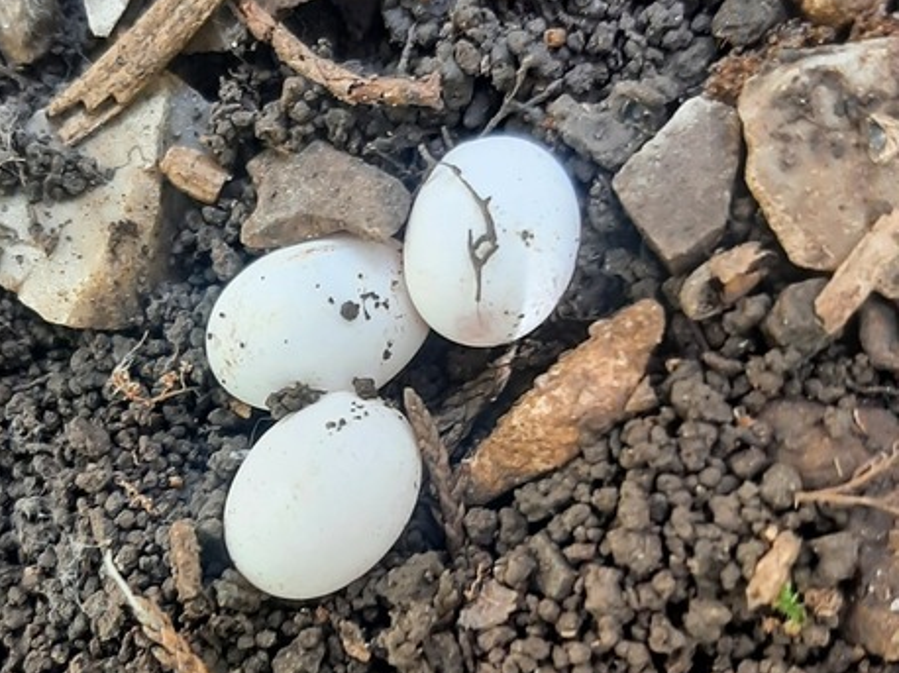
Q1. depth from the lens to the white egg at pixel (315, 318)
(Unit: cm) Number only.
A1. 9.0

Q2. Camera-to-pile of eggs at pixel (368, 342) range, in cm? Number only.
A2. 9.1

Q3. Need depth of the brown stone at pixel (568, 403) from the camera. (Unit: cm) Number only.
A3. 8.8

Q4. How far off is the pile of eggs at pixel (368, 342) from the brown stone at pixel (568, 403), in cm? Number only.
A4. 1.3

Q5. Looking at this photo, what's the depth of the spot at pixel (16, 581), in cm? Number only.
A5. 10.0

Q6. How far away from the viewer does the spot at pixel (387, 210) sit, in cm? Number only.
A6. 9.3

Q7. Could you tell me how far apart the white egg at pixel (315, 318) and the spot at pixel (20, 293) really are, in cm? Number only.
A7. 2.4

